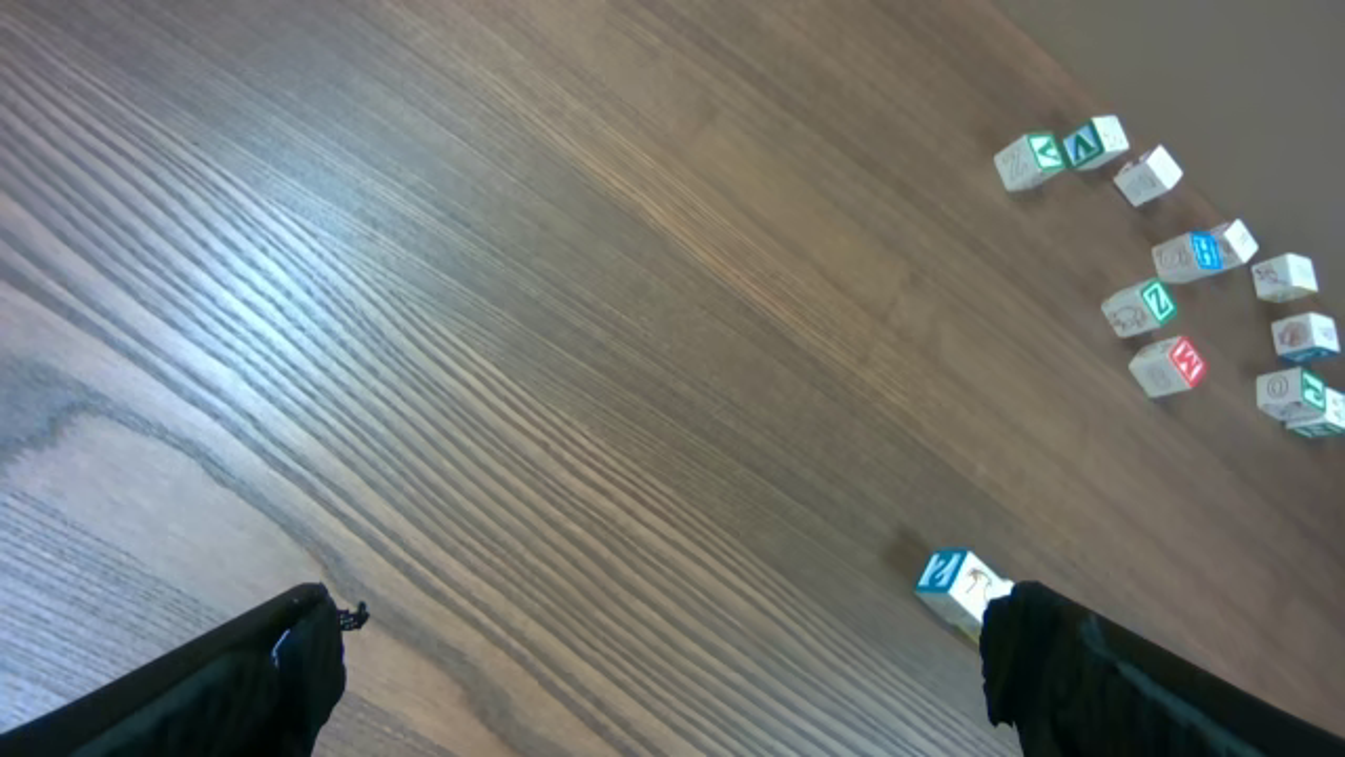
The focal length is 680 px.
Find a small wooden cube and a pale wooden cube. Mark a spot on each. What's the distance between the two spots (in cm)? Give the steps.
Small wooden cube: pixel (1165, 364), depth ~ 48.3 cm
Pale wooden cube: pixel (1146, 179), depth ~ 53.8 cm
Gap across the image ~ 15.1 cm
Depth gap = 53.8 - 48.3 = 5.5 cm
Straight-line distance = sqrt(gap across the image**2 + depth gap**2) = sqrt(15.1**2 + 5.5**2) = 16.1 cm
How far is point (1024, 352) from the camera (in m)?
0.47
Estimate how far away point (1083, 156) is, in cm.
53.2
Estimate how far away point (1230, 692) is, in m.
0.06
